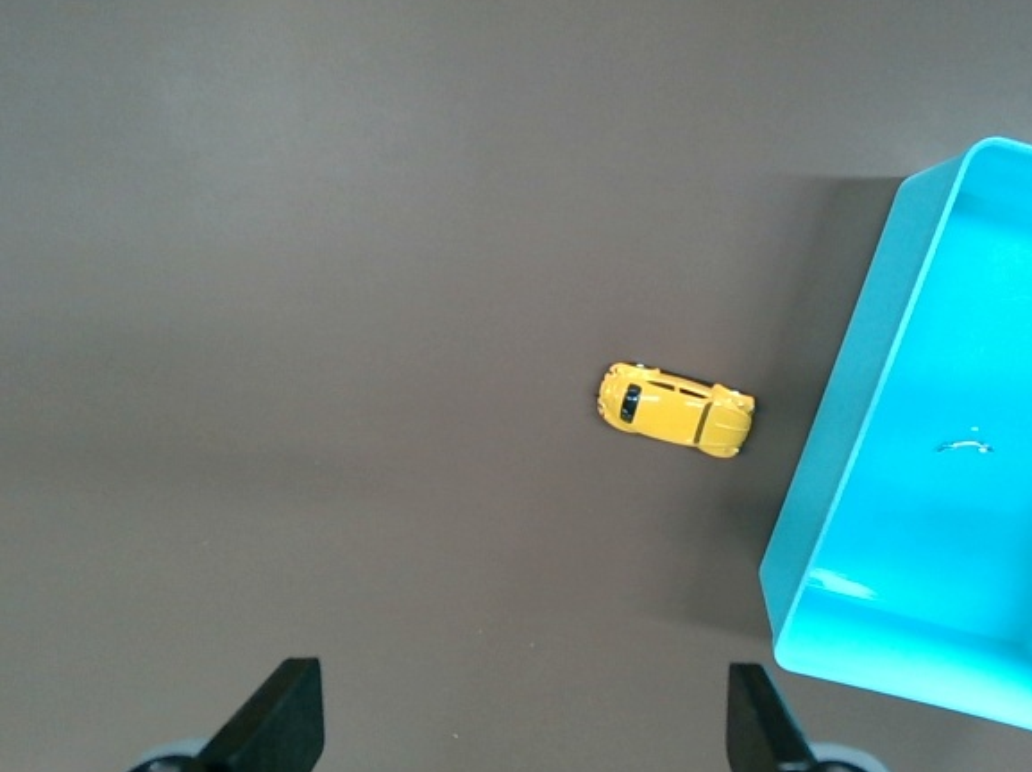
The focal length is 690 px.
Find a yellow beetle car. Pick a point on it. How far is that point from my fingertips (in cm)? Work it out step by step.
Where the fingertips would meet: pixel (530, 678), depth ≈ 16.4 cm
Yellow beetle car: pixel (646, 401), depth ≈ 45.7 cm
Forward = object depth - fingertip depth = 45.7 - 16.4 = 29.3 cm
Right of the fingertips ≈ 5.7 cm
Down from the fingertips ≈ -7.6 cm
Total distance = sqrt(forward^2 + right^2 + down^2) = sqrt(29.3^2 + 5.7^2 + (-7.6)^2) = 30.8 cm
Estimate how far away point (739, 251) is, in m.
0.459
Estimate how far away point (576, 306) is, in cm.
47.3
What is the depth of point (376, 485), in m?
0.515
